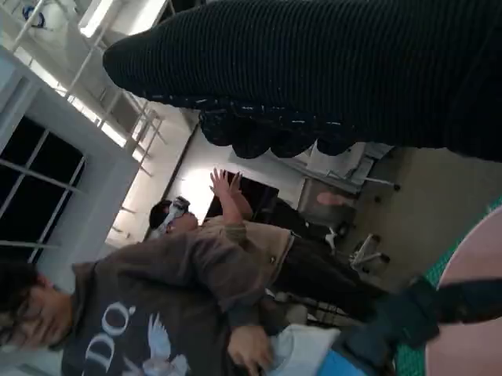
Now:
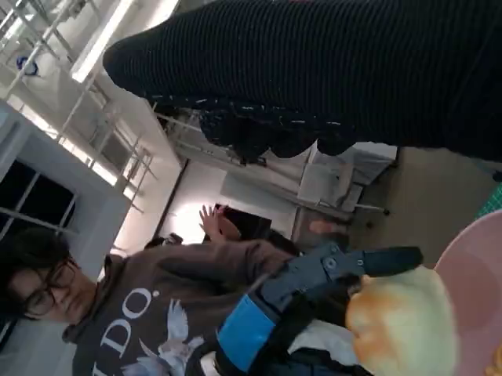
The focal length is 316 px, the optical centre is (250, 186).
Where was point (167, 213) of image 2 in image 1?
[175, 177]
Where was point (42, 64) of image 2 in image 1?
[49, 16]
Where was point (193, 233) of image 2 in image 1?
[200, 199]
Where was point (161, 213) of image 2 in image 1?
[169, 177]
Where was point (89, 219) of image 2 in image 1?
[98, 180]
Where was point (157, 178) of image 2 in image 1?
[166, 142]
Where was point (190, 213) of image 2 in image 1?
[198, 177]
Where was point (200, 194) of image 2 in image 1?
[209, 160]
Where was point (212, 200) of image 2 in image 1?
[221, 166]
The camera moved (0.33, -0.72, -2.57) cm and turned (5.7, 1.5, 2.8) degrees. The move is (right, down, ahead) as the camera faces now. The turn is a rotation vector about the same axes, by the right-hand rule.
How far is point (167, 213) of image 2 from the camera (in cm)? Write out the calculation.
Same point in image 1: (175, 177)
Lens distortion: small
With the camera's turn undone = (175, 177) rotated by (-5.7, -1.5, -2.8) degrees = (166, 212)
Disparity in x = 166 − 167 = -1 px, too small to triangulate
Estimated depth ≈ 459.1 cm
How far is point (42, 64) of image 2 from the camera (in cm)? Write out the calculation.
Same point in image 1: (49, 16)
Lens distortion: small
With the camera's turn undone = (49, 16) rotated by (-5.7, -1.5, -2.8) degrees = (40, 62)
Disparity in x = 40 − 42 = -2 px, too small to triangulate
Estimated depth ≈ 248.7 cm
